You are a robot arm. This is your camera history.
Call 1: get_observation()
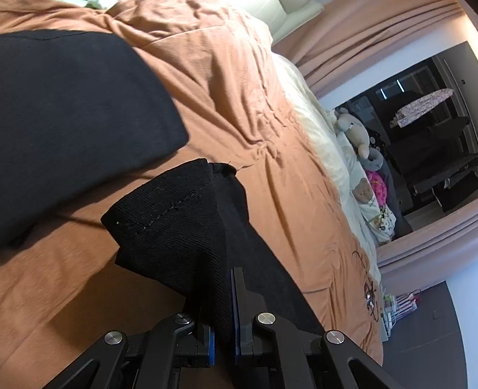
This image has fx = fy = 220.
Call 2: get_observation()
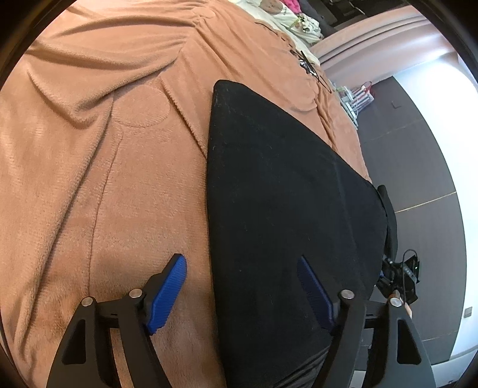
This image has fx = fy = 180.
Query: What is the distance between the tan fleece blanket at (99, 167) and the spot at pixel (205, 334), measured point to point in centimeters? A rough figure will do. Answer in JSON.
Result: {"value_cm": 13}
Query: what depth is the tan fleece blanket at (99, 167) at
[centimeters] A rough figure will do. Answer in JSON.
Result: {"value_cm": 9}
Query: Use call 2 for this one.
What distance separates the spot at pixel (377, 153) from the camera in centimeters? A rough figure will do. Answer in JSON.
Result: {"value_cm": 118}
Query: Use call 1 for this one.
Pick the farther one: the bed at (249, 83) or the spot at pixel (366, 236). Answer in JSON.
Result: {"value": "spot at pixel (366, 236)"}
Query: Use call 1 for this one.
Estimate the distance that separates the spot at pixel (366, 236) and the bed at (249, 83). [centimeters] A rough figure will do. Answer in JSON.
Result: {"value_cm": 127}
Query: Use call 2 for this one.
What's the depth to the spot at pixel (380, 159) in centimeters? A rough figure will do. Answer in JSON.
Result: {"value_cm": 116}
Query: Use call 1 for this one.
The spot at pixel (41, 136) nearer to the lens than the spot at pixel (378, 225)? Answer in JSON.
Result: {"value": true}
